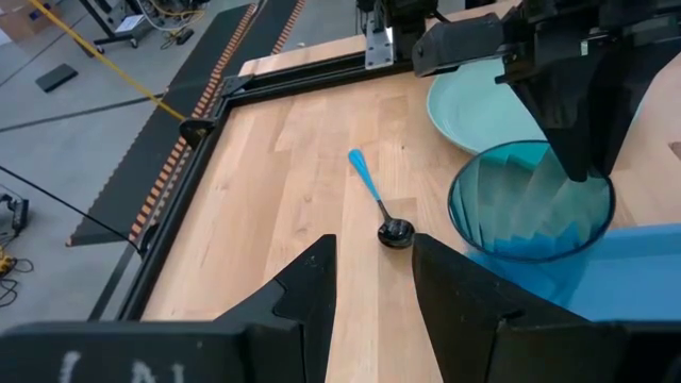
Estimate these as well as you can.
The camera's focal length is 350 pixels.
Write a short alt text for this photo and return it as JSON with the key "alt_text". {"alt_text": "A robot's wrist view of a wooden tabletop with a spoon, a clear blue-tinted cup held by another gripper, and tableware nearby."}
Which lies at the greater depth: the spoon seen at column 397, row 233 or pixel column 305, row 79? Pixel column 305, row 79
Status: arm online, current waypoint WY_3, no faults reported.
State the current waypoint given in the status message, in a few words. Waypoint WY_3
Is pixel column 607, row 205 nearer to the camera than pixel column 401, row 125, or the other way round? Pixel column 607, row 205
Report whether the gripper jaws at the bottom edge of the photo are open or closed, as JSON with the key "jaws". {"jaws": "open"}
Less than 100 centimeters between the lens and pixel column 43, row 183? No
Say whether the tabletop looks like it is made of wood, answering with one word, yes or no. Yes
